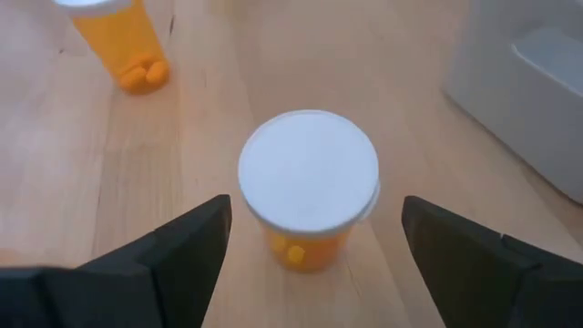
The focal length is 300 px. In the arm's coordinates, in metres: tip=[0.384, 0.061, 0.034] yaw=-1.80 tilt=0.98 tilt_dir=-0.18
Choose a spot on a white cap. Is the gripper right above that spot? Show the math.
White cap: at (308, 160)
Going straight down, the gripper lands at: (317, 214)
Error right in the picture ≈ -0.003 m
Error up in the picture ≈ 0.009 m
Picture right, in the arm's axes = (cos(yaw), sin(yaw)) = (cos(-1.80), sin(-1.80)) = (-0.227, -0.974)
Picture up, in the arm's axes = (-sin(yaw), cos(yaw)) = (0.974, -0.227)
Move = error right × picture right + error up × picture up = -0.003 × (-0.227, -0.974) + 0.009 × (0.974, -0.227) = (0.009, 0.001) m
Target = tip + move = (0.384, 0.061) + (0.009, 0.001) = (0.393, 0.062) m
Length of the move = √(0.009² + 0.001²) = 0.009 m
Lined up (within 0.02 m)? 0.009 < 0.02, so yes
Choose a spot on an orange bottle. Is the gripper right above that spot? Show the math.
Orange bottle: at (112, 23)
Going straight down, the gripper lands at: (317, 214)
Error right in the picture ≈ -0.112 m
Error up in the picture ≈ 0.114 m
Picture right, in the arm's axes = (cos(yaw), sin(yaw)) = (cos(-1.80), sin(-1.80)) = (-0.227, -0.974)
Picture up, in the arm's axes = (-sin(yaw), cos(yaw)) = (0.974, -0.227)
Move = error right × picture right + error up × picture up = -0.112 × (-0.227, -0.974) + 0.114 × (0.974, -0.227) = (0.136, 0.083) m
Target = tip + move = (0.384, 0.061) + (0.136, 0.083) = (0.520, 0.144) m
Length of the move = √(0.136² + 0.083²) = 0.159 m
Lined up (within 0.02 m)? 0.159 ≥ 0.02, so no
